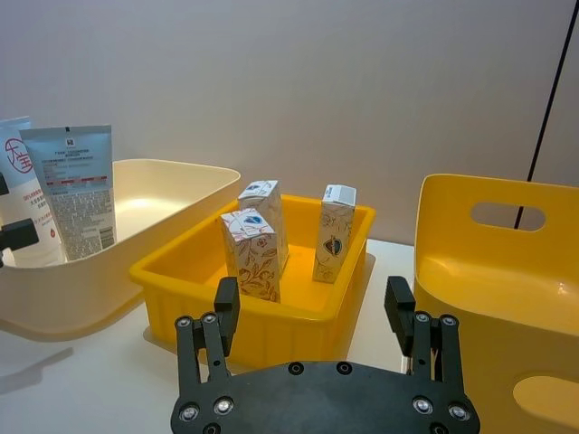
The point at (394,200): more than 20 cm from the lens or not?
yes

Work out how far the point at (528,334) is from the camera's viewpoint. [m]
approx. 0.174 m

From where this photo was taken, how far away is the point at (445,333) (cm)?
approx. 14.0 cm

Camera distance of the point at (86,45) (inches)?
approx. 23.5 in

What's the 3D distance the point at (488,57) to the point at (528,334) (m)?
approx. 0.353 m

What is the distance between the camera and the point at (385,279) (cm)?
approx. 43.2 cm

